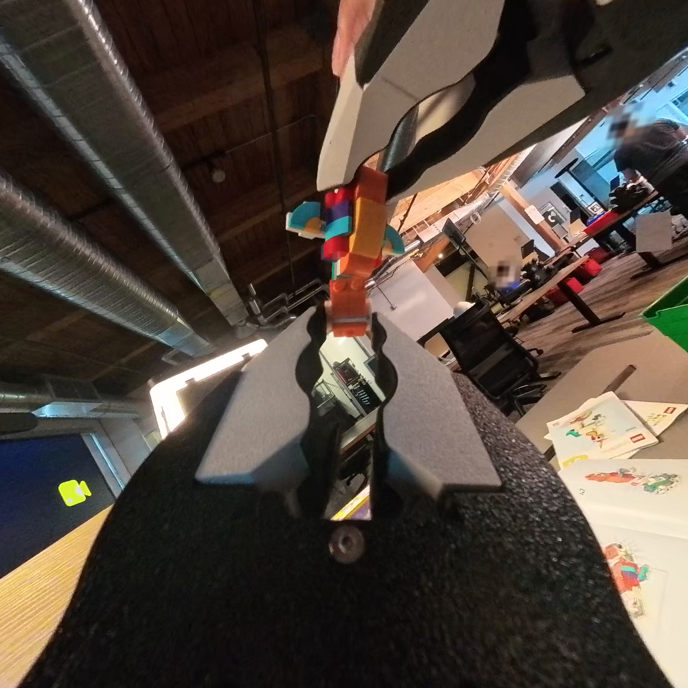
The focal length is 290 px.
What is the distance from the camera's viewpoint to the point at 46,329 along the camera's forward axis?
2.731 metres

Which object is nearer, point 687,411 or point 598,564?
point 598,564

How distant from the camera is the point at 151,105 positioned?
185.3 centimetres

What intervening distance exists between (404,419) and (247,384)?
0.157ft

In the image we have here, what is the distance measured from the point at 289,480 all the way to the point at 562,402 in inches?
30.09

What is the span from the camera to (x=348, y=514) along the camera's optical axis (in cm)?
47.7

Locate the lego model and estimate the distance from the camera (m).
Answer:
(357,238), 0.140 m

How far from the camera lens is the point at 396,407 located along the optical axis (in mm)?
81

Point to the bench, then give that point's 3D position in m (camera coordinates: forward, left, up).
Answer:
[581,376], at (0.689, -0.566, -0.077)

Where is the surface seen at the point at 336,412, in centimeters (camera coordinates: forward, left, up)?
(346.4, 9.2, -81.9)

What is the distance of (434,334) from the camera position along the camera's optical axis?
2823 millimetres

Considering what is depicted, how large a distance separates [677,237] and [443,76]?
586.4cm

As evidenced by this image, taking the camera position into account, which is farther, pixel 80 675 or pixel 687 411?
pixel 687 411

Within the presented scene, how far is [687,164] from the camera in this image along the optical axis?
8.806 feet

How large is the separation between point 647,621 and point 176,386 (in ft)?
1.911

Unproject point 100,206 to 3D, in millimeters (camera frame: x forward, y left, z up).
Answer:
(2372, 2001, 1129)

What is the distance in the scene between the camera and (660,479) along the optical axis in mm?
324

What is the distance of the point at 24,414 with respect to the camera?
147.8 cm

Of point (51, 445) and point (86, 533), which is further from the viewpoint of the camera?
point (51, 445)
